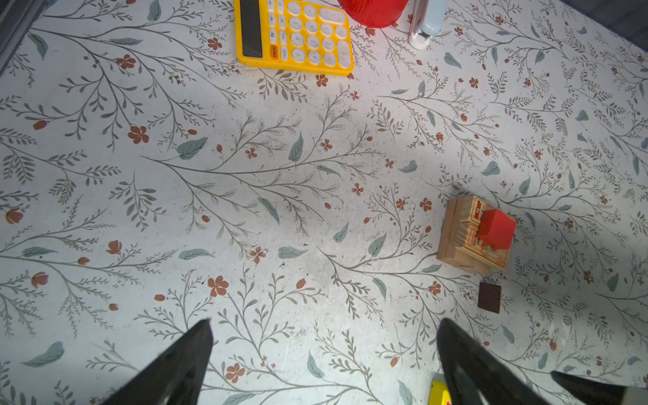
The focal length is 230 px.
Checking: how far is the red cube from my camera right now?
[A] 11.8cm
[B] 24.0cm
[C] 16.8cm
[B] 24.0cm
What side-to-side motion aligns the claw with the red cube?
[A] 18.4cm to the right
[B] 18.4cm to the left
[A] 18.4cm to the right
